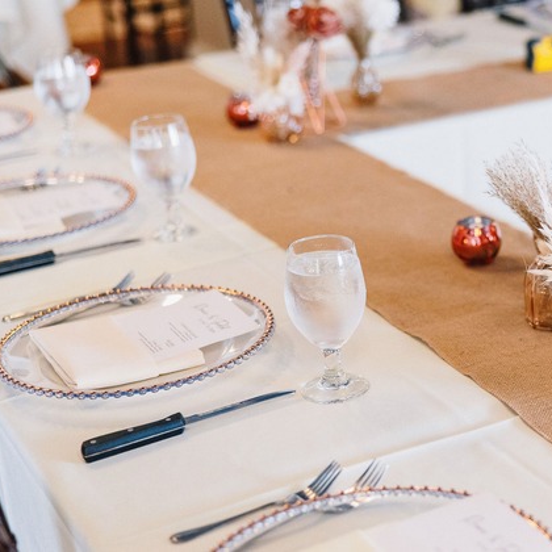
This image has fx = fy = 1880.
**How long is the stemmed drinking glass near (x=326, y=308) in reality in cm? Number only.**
16

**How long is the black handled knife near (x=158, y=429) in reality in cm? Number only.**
21

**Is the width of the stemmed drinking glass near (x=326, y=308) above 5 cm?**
yes

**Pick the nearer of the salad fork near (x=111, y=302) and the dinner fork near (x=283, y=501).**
dinner fork

